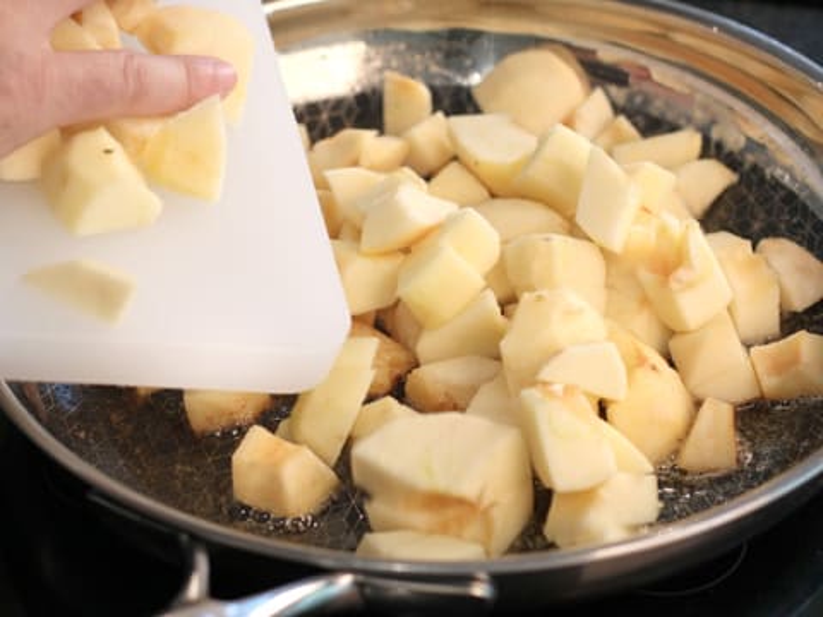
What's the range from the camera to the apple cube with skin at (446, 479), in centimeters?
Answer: About 41.5 centimeters.
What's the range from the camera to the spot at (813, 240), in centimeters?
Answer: About 52.7 centimeters.
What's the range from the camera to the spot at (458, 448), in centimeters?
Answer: About 42.2 centimeters.
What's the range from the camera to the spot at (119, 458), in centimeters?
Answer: About 46.3 centimeters.
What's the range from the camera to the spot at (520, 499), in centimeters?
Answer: About 42.9 centimeters.
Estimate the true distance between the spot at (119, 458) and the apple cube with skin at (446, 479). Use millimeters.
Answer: About 98 millimeters apart.
